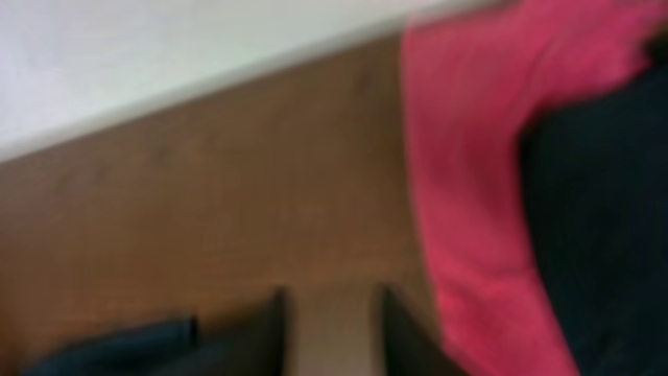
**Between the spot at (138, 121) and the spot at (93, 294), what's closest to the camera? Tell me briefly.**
The spot at (93, 294), I think.

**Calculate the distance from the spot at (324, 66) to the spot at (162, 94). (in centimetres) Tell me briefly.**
Around 27.7 cm.

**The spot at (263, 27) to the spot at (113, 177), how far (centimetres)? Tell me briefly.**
33.4 cm

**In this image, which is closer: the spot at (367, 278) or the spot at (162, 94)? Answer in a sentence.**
I'd say the spot at (367, 278).

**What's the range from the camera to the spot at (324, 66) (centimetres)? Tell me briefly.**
Close to 49.9 cm.

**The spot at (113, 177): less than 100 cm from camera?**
yes

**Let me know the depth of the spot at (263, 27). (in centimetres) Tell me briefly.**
Maybe 47.0 cm.

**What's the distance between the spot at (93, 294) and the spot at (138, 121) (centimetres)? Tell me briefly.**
Straight line: 27.9 cm.

